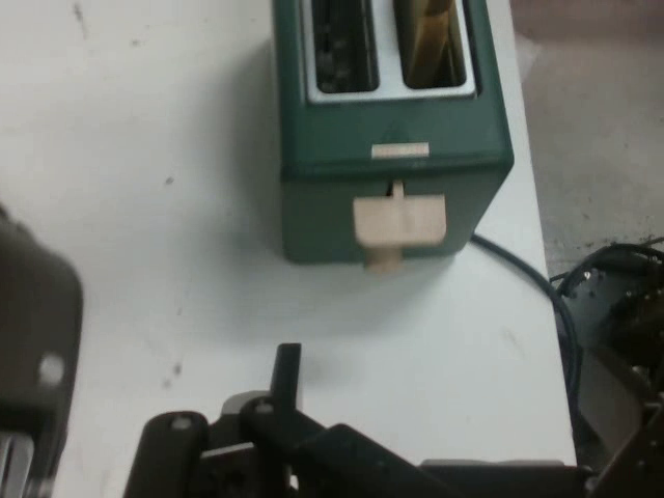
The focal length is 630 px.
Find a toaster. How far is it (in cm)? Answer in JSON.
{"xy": [393, 146], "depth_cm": 34.9}
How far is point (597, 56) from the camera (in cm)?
128.2
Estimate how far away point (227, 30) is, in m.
0.56
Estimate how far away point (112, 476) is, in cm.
43.3
